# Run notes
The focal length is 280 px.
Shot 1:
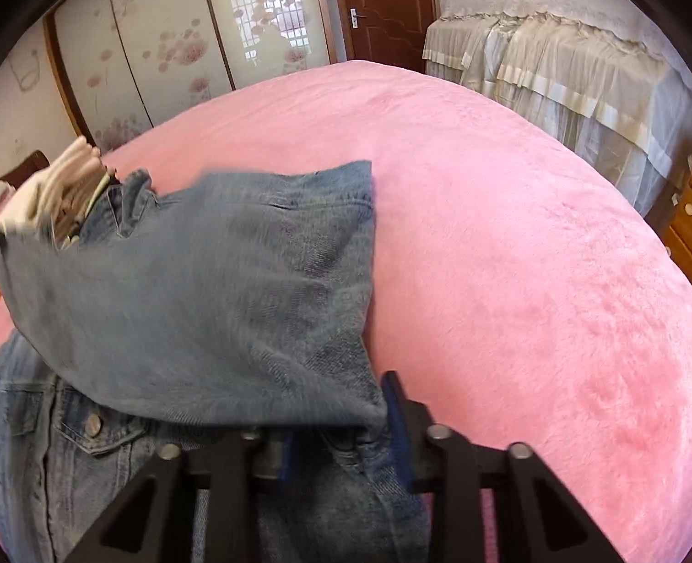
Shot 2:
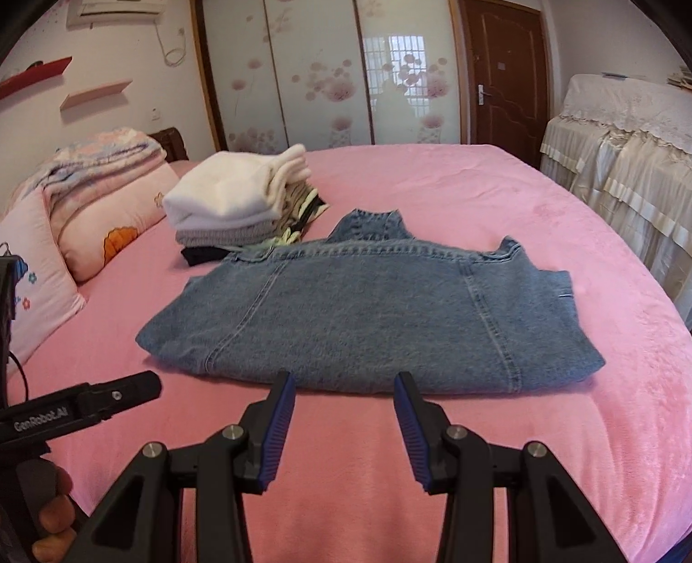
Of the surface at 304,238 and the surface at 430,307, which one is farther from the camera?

Comparing the surface at 430,307 with the surface at 304,238, the object at greater depth is the surface at 304,238.

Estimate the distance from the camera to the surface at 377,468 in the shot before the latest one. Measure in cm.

In camera coordinates, the surface at 377,468 in the shot before the latest one has a depth of 8.2cm.

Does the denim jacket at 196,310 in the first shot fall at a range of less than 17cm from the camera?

yes

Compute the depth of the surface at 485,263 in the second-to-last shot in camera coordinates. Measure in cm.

The distance between the lens and the surface at 485,263 in the second-to-last shot is 14.5cm.

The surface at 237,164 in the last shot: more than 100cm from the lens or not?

no

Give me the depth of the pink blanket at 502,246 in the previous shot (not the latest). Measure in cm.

The distance from the camera to the pink blanket at 502,246 in the previous shot (not the latest) is 15.2cm.

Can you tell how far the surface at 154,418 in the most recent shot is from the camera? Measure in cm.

The surface at 154,418 in the most recent shot sits 24.7cm from the camera.

